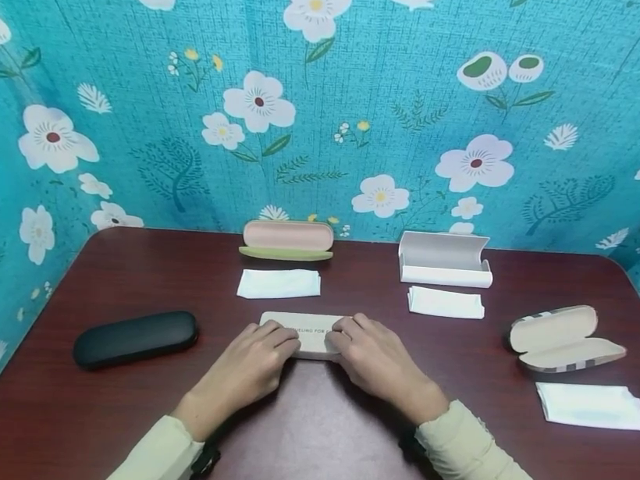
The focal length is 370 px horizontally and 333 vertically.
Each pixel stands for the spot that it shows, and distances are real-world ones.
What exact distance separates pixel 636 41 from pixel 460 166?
239 millimetres

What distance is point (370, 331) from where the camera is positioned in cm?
46.3

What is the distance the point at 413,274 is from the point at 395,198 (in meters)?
0.144

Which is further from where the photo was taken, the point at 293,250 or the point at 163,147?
the point at 293,250

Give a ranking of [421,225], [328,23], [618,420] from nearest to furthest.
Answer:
[328,23] → [618,420] → [421,225]

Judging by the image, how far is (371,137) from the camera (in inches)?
20.48

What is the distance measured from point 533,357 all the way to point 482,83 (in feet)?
1.404

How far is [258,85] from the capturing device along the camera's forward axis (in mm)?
477

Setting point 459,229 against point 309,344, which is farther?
point 459,229

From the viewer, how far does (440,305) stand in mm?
589

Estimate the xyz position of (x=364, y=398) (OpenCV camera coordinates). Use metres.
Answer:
(0.063, 0.245, 0.502)

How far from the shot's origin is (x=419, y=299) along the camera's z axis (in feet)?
1.966

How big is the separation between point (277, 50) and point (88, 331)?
0.474 meters

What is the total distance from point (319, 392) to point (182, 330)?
220 mm

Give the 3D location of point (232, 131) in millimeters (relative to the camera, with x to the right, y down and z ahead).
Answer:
(-120, -167, 528)

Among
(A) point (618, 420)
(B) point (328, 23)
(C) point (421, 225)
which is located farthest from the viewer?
(C) point (421, 225)

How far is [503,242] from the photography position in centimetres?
68.4

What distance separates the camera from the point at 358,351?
1.430ft

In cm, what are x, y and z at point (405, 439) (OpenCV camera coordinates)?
(11.2, 29.0, 46.4)

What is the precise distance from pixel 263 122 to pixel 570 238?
22.98 inches

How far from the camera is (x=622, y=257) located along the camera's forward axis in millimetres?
701

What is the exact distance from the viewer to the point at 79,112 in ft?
1.766
